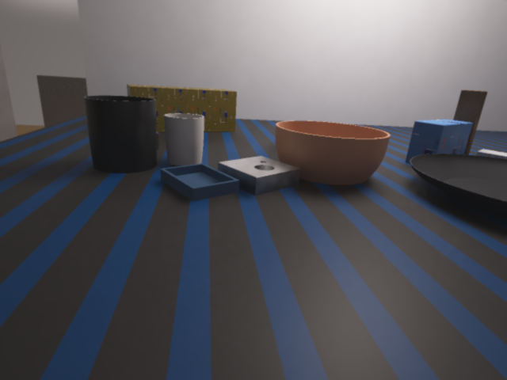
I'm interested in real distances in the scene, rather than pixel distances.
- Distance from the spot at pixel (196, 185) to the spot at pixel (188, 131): 11.0 centimeters
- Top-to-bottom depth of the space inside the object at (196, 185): 1.1 centimeters
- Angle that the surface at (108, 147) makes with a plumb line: 2 degrees
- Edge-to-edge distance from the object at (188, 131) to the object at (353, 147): 10.8 centimeters
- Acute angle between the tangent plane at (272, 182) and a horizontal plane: 90 degrees
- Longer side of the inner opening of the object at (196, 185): 7.7 centimeters
